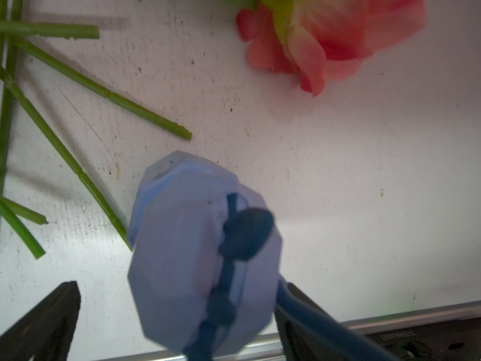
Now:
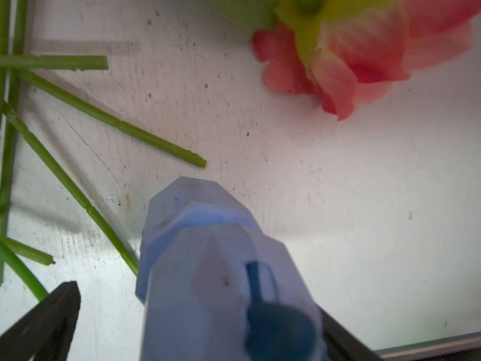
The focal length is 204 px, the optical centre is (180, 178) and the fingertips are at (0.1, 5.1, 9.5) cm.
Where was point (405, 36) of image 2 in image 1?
[365, 12]
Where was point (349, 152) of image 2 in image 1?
[325, 130]
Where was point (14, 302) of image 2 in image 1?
[9, 265]
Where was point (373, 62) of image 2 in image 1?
[339, 38]
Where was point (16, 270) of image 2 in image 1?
[12, 225]
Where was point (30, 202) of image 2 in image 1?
[25, 168]
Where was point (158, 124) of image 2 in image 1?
[147, 97]
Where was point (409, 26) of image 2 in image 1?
[368, 3]
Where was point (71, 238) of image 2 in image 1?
[64, 204]
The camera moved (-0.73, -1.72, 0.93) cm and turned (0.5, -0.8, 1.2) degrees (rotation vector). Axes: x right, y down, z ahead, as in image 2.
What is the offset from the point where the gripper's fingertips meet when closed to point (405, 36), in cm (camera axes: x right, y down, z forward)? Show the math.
Same point in image 1: (365, 12)
Lens distortion: small
With the camera's turn undone = (365, 12) rotated by (-0.5, 0.8, -1.2) degrees = (365, 9)
Shift in x = 365 - 405 = -40 px
Pixels from centre = 365 - 180 = 185 px
Depth = (focal length * move right - pixels from centre * move ahead) / shift = (204 * (-0.73) - 185 * 0.93) / (-40) = (-148.92 - 172.05) / (-40) = -320.97 / (-40) = 8.0 cm
Right of the camera ≈ 8.9 cm
Down from the camera ≈ -5.3 cm
Offset = (right, down, depth) - fingertips = (8.9, -5.3, 8.0) - (0.1, 5.1, 9.5) = (8.8, -10.4, -1.5) cm
Between the fingers? no
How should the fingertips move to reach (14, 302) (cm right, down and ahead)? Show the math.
Same point in image 1: (9, 265)
Lens distortion: small
With the camera's turn undone = (9, 265) rotated by (-0.5, 0.8, -1.2) degrees = (15, 270)
Shift in y = 270 - 302 = -32 px
Pixels from centre = 270 - 178 = 92 px
Depth = (focal length * move down - pixels from centre * move ahead) / shift = (204 * (-1.72) - 92 * 0.93) / (-32) = (-350.88 - 85.56) / (-32) = -436.44 / (-32) = 13.6 cm
Right of the camera ≈ -11.1 cm
Down from the camera ≈ 7.7 cm
Offset = (right, down, depth) - fingertips = (-11.1, 7.7, 13.6) - (0.1, 5.1, 9.5) = (-11.2, 2.6, 4.1) cm
Between the fingers? no
